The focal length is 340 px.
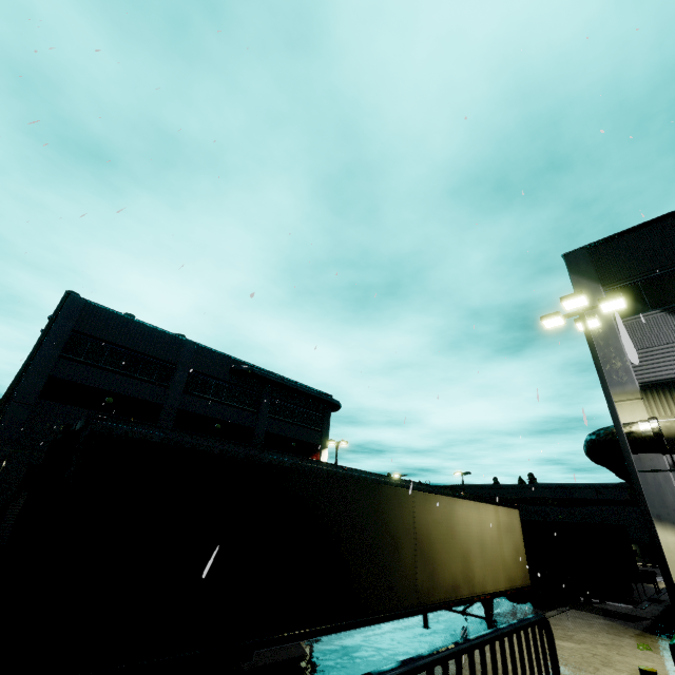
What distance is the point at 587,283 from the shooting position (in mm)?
15336

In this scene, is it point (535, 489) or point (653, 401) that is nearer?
point (653, 401)

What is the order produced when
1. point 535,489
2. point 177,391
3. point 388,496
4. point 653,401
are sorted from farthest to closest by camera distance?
point 535,489, point 177,391, point 653,401, point 388,496

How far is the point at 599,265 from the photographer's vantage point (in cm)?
1548

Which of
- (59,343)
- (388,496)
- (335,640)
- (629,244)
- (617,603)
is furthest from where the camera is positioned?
(59,343)

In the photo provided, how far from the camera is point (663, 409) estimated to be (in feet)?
39.8

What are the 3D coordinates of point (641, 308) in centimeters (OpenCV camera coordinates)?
(1247, -119, 1384)

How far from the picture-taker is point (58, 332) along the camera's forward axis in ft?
70.9

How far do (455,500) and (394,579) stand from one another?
3.67m

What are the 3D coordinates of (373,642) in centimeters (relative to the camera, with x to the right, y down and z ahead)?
(104, 869, 961)

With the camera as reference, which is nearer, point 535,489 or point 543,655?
point 543,655

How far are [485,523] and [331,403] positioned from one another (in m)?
25.2

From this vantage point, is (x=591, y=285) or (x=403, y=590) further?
(x=591, y=285)

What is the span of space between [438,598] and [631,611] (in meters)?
13.9

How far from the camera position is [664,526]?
429 inches

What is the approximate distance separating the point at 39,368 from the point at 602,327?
29966 millimetres

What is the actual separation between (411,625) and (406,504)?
6263 mm

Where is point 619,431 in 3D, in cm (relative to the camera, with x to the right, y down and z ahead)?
(829, 278, 992)

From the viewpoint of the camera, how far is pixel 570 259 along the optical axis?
16297mm

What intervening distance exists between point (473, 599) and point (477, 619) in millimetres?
5090

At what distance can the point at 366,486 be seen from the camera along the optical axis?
25.6 feet

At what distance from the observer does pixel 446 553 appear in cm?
928

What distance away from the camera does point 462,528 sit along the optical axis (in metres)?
10.2
